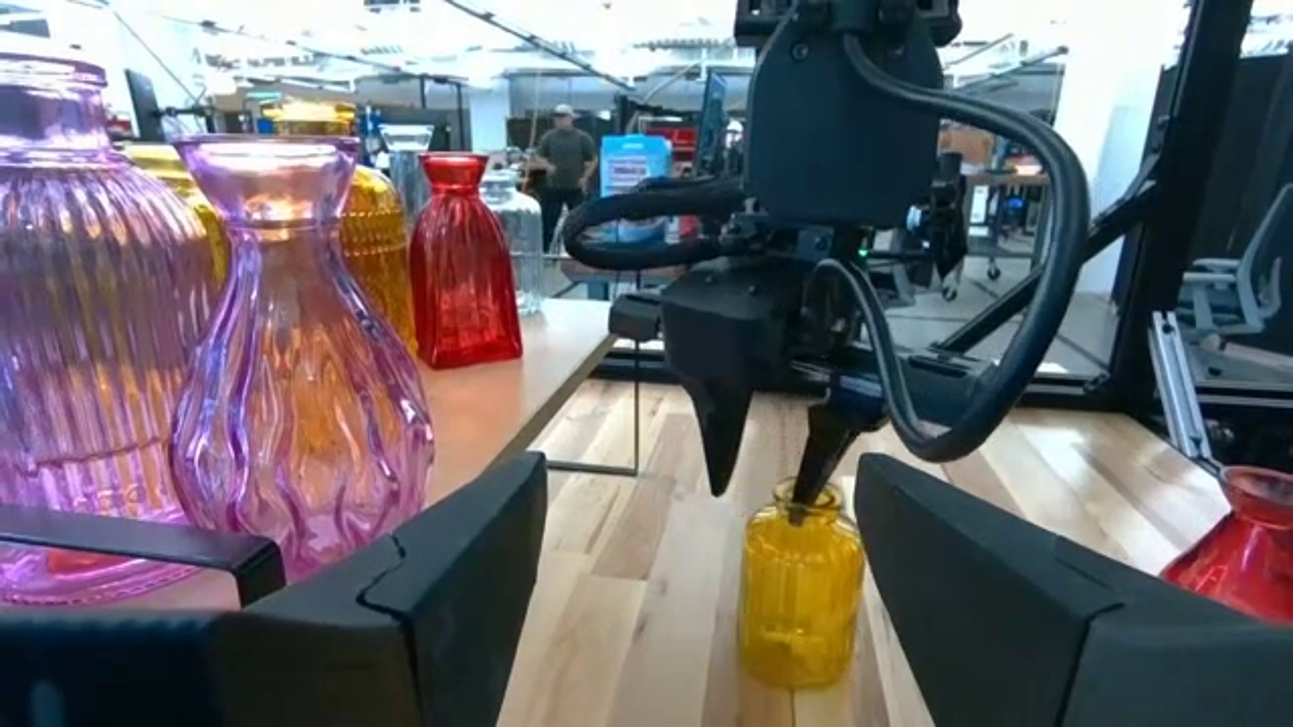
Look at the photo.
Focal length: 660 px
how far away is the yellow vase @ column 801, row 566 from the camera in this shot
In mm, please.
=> 309
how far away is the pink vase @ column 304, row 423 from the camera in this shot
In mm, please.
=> 153
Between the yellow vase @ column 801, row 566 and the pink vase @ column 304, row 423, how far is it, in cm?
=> 23.2
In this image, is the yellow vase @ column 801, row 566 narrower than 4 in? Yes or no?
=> yes
